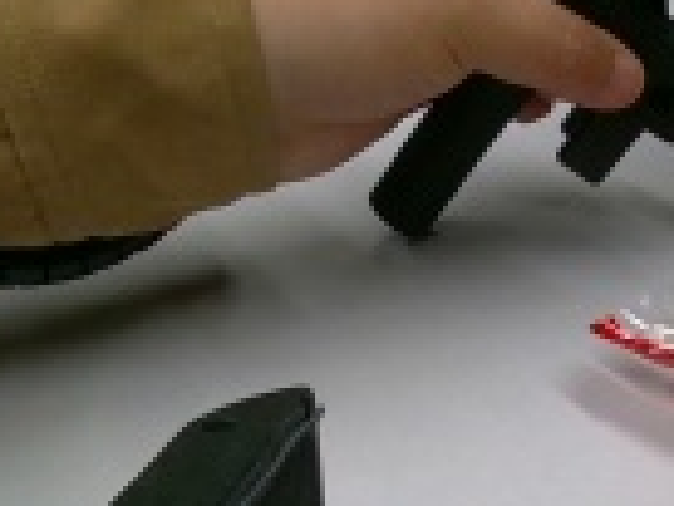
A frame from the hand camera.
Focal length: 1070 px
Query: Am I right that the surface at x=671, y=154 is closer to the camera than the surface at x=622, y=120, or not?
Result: No
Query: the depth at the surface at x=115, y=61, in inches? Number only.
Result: 11.8
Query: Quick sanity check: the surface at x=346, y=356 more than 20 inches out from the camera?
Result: No
